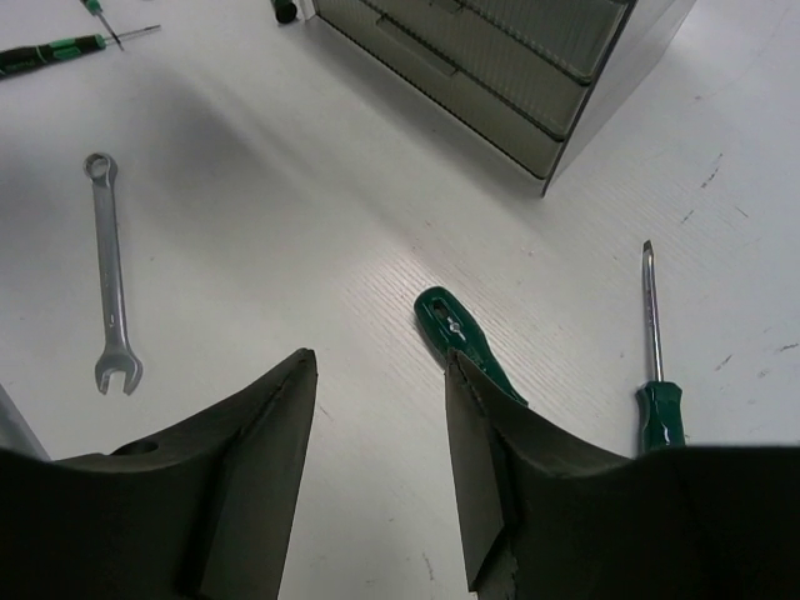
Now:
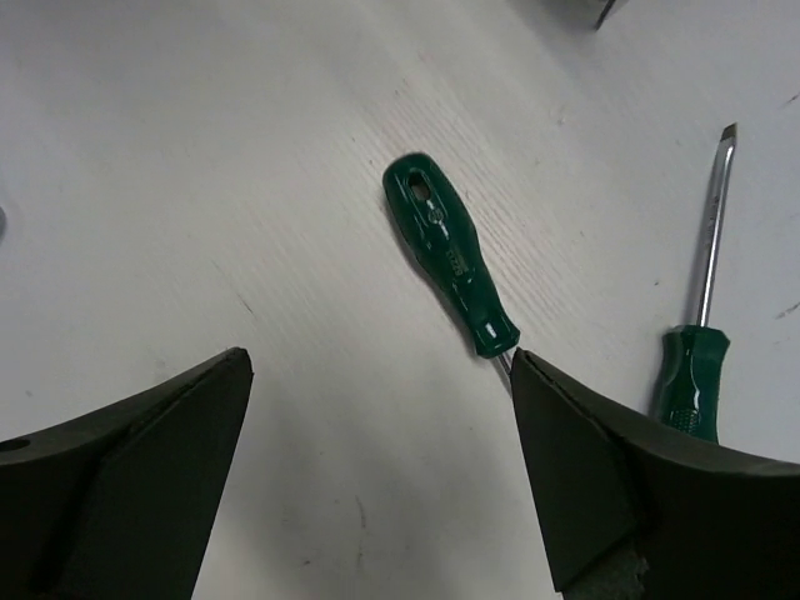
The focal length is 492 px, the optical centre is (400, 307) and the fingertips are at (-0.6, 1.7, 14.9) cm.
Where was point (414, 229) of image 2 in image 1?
[440, 338]
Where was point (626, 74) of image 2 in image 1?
[569, 219]
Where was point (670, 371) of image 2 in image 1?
[644, 418]
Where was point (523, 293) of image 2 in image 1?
[525, 375]
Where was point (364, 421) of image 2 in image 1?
[421, 488]
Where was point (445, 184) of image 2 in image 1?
[458, 305]
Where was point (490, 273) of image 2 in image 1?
[499, 363]
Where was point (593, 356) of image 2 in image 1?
[586, 416]
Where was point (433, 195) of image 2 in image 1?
[450, 313]
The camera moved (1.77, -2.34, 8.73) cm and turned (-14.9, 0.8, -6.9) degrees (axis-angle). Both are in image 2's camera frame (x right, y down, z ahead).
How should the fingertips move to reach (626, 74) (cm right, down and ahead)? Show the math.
Same point in image 1: (569, 219)
Lens distortion: small
Corrected for the turn = (569, 219) rotated by (14.9, -0.8, 6.9) degrees = (593, 102)
Shift in x = 593 - 626 = -33 px
Pixels from centre = 593 - 400 = 193 px
Depth = (focal length * move right - pixels from centre * move ahead) / shift = (492 * 1.77 - 193 * 8.73) / (-33) = (870.84 - 1684.89) / (-33) = -814.05 / (-33) = 24.7 cm
Right of the camera ≈ 11.5 cm
Down from the camera ≈ -11.9 cm
Offset = (right, down, depth) - fingertips = (11.5, -11.9, 24.7) - (-0.6, 1.7, 14.9) = (12.1, -13.6, 9.8) cm
Between the fingers? no
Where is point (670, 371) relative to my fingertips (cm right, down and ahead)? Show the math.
Same point in image 1: (644, 418)
Lens distortion: small
Corrected for the turn = (644, 418) rotated by (14.9, -0.8, 6.9) degrees = (621, 315)
Shift in y = 315 - 371 = -56 px
Pixels from centre = 315 - 307 = 8 px
Depth = (focal length * move down - pixels from centre * move ahead) / shift = (492 * (-2.34) - 8 * 8.73) / (-56) = (-1151.28 - 69.84) / (-56) = -1221.12 / (-56) = 21.8 cm
Right of the camera ≈ 12.1 cm
Down from the camera ≈ 2.9 cm
Offset = (right, down, depth) - fingertips = (12.1, 2.9, 21.8) - (-0.6, 1.7, 14.9) = (12.7, 1.2, 6.9) cm
Between the fingers? no
